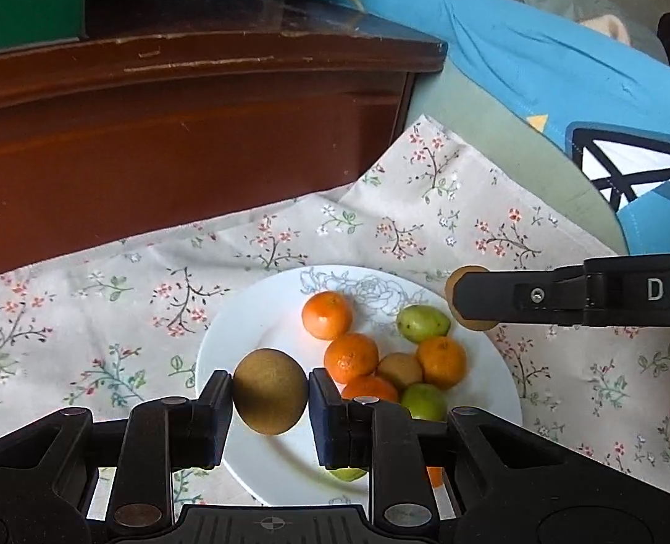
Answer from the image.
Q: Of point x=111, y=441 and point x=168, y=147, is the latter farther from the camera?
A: yes
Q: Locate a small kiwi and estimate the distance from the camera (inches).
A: x=399, y=368, 10 inches
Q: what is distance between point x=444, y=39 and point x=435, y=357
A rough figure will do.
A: 11 inches
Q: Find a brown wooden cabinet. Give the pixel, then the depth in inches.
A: x=125, y=139, 10 inches
